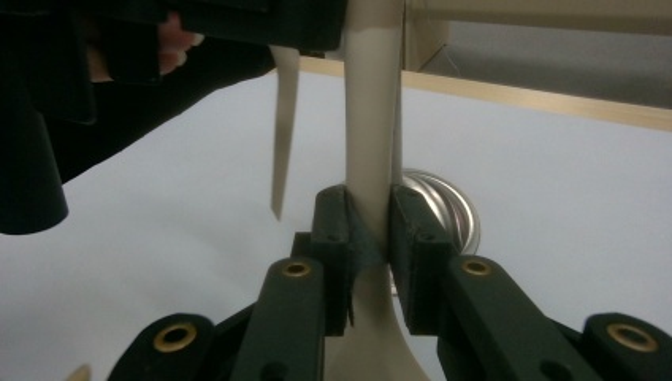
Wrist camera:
what depth is the spot at pixel (x=607, y=70) at
(in cm) Round it.

168 centimetres

Can you tell how far the spot at pixel (x=520, y=202) is from the camera? (in cm) Round it.

31 centimetres

I'd like to know the distance between the handle located at (x=370, y=159) and the spot at pixel (x=18, y=137). (in cm) Round it.

18 centimetres

